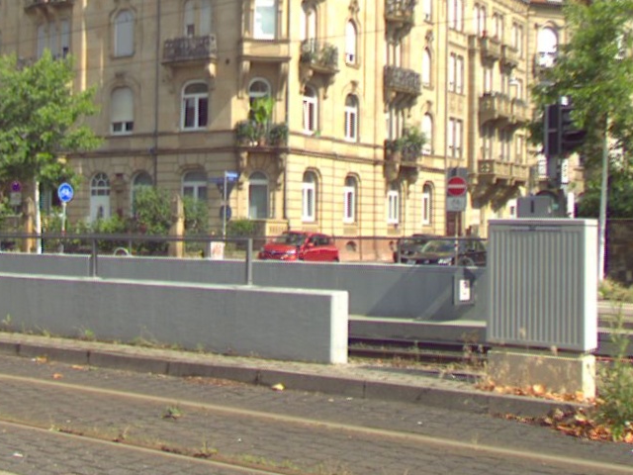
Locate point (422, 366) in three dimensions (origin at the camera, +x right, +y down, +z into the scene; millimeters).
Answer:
(1303, 1597, 13239)

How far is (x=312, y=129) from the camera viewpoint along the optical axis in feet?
147

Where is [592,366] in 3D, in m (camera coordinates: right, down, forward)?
(2.00, 0.93, 7.90)

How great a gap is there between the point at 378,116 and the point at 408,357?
36761 millimetres

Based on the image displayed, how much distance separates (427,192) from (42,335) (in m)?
47.0

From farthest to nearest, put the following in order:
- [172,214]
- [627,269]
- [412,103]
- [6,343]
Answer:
[412,103]
[172,214]
[627,269]
[6,343]

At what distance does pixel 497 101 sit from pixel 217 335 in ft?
175

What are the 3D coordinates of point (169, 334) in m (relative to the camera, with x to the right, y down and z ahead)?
(-1.48, 0.95, 9.81)

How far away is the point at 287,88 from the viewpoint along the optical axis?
4208cm

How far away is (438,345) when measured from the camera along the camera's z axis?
15.3 meters

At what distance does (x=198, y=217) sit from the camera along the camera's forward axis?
37149 millimetres

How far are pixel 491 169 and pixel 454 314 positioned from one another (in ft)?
147

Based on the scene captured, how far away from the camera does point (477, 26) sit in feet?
205

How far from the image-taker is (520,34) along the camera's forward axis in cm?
6952

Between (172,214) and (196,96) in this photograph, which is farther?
(196,96)

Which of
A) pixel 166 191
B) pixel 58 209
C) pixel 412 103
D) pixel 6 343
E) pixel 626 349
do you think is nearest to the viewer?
pixel 626 349

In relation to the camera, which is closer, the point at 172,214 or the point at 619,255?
the point at 619,255

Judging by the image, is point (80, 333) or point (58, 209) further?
point (58, 209)

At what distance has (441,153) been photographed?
57.3 meters

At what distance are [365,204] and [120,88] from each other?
13115mm

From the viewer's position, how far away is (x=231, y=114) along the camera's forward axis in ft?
136

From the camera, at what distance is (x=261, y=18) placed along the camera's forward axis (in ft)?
137

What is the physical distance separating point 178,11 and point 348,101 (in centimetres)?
1091
